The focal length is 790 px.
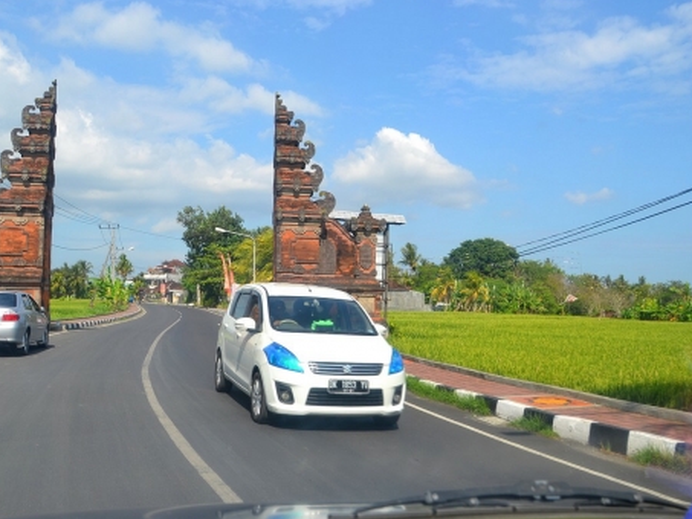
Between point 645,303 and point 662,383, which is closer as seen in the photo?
point 662,383

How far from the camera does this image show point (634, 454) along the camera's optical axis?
8.64 m

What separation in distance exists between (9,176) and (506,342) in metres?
18.8

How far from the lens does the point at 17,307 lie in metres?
18.1

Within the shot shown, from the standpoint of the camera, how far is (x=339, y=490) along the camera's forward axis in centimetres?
634

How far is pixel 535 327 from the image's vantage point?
126ft

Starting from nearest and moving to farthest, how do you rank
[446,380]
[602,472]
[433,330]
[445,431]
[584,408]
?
[602,472] < [445,431] < [584,408] < [446,380] < [433,330]

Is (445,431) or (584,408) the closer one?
(445,431)

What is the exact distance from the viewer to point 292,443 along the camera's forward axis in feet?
27.3

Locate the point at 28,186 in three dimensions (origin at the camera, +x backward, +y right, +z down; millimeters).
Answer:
(-29129, -11763, -2683)

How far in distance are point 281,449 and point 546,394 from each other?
642 cm

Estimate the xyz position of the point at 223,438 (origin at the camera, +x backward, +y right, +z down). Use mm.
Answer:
(-8395, -1304, 1915)

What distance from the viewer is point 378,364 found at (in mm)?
9059

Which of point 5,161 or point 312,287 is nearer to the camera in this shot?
point 312,287

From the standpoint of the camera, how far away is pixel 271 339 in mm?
9453

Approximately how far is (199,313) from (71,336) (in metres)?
41.2

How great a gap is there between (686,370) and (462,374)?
4.48m

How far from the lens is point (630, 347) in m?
23.7

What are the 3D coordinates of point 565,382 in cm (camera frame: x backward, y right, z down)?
(-1422, 395, 221)

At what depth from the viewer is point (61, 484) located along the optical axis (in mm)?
6206

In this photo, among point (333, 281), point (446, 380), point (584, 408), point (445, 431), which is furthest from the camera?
point (333, 281)

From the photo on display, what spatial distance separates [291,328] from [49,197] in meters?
22.6

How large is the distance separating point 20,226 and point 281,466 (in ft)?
81.2
